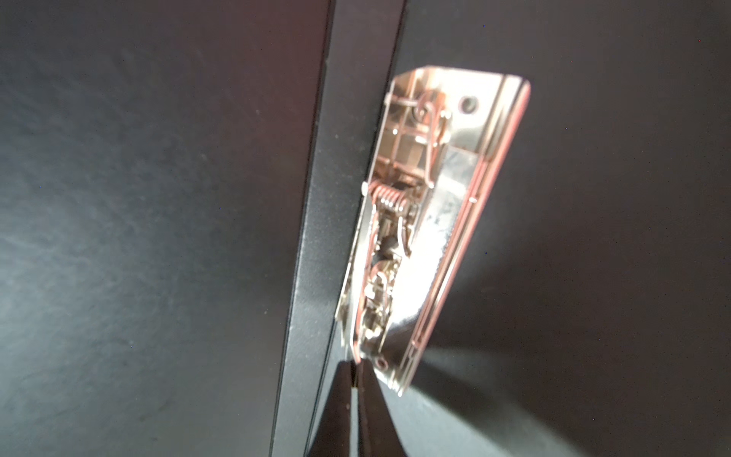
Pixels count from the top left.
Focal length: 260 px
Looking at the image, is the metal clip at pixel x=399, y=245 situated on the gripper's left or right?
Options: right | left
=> right
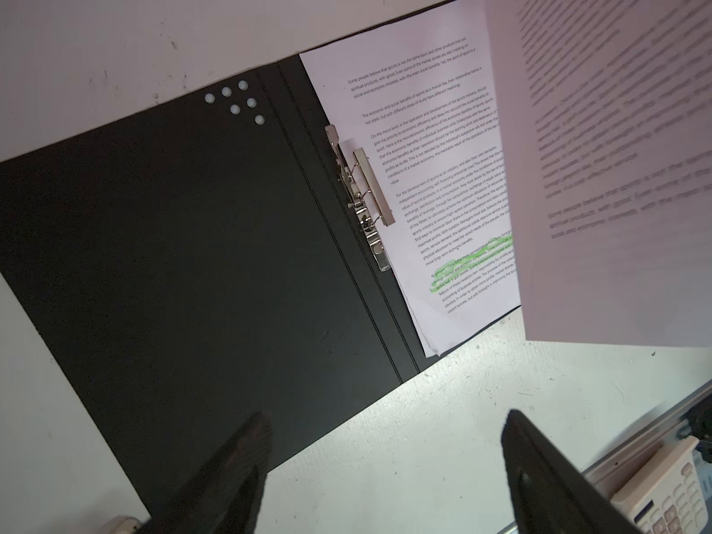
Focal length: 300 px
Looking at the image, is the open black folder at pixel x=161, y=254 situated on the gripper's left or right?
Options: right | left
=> left
